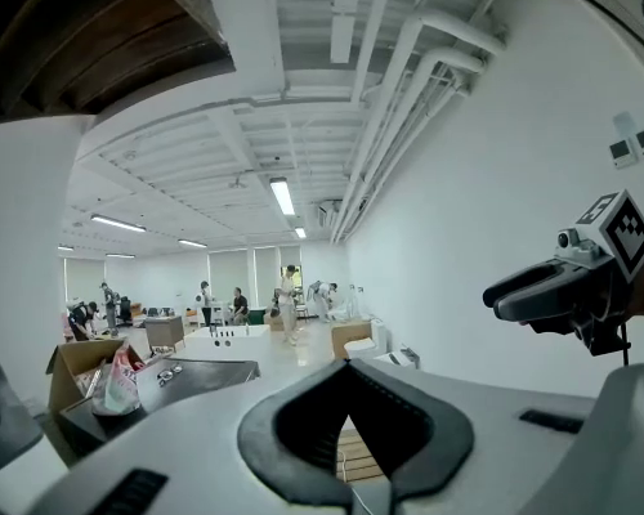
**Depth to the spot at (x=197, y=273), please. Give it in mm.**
4659 millimetres

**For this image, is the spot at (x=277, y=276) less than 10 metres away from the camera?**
Yes

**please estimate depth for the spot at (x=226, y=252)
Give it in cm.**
481.4 centimetres

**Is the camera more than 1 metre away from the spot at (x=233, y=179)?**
Yes

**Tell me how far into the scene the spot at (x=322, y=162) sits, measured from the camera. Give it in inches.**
95.2 inches

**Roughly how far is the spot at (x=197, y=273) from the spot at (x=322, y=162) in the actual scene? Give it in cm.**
424.4 centimetres

